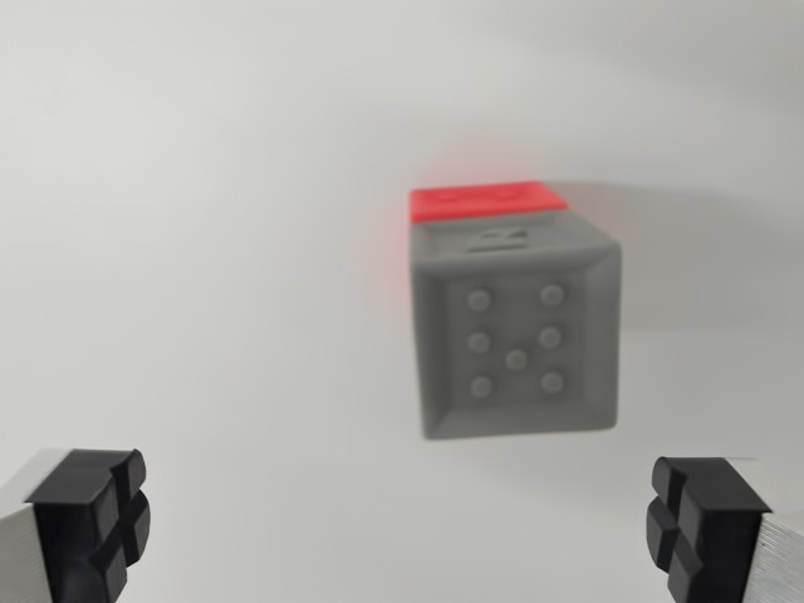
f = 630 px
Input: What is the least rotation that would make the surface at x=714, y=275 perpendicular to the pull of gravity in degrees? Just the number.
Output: 0
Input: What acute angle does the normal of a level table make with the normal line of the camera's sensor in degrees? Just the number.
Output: 16
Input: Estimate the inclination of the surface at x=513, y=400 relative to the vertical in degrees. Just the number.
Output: 86
